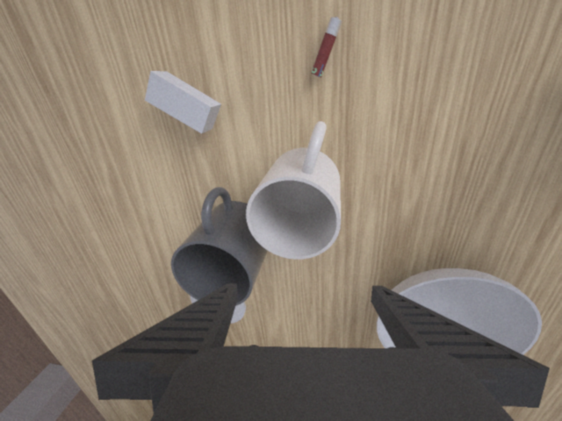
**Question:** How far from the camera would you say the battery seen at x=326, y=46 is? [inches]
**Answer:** 8.5 in

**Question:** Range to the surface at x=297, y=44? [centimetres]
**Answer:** 22.9 cm

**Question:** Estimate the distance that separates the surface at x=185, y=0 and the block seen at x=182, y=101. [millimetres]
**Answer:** 86 mm

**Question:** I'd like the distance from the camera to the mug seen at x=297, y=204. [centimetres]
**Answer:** 30.2 cm

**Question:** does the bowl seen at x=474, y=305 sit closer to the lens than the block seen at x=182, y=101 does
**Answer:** No

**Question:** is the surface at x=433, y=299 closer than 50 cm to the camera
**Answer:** Yes

